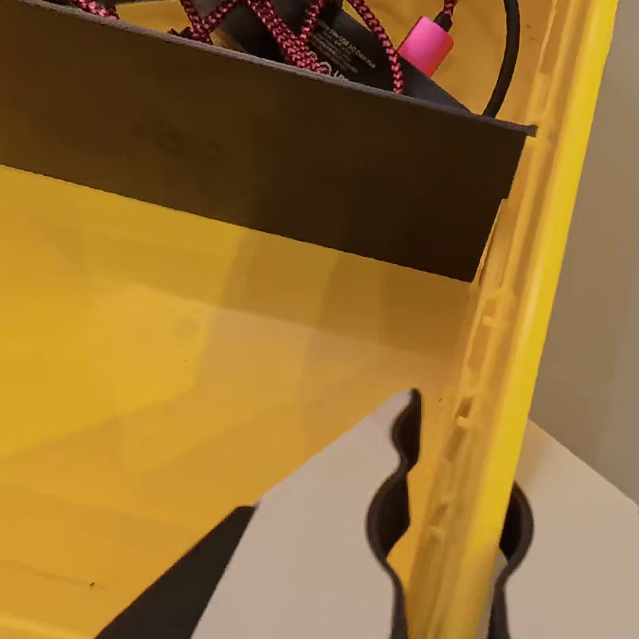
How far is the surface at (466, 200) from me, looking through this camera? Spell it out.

seventeen centimetres

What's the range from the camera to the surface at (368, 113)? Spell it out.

fifteen centimetres

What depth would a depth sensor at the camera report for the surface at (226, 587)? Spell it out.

eight centimetres

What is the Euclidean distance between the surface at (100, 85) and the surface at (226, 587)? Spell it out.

fifteen centimetres

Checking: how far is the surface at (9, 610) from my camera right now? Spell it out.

fourteen centimetres

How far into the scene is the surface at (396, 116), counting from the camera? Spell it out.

fifteen centimetres

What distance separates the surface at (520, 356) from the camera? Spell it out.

ten centimetres

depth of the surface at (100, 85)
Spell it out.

eighteen centimetres

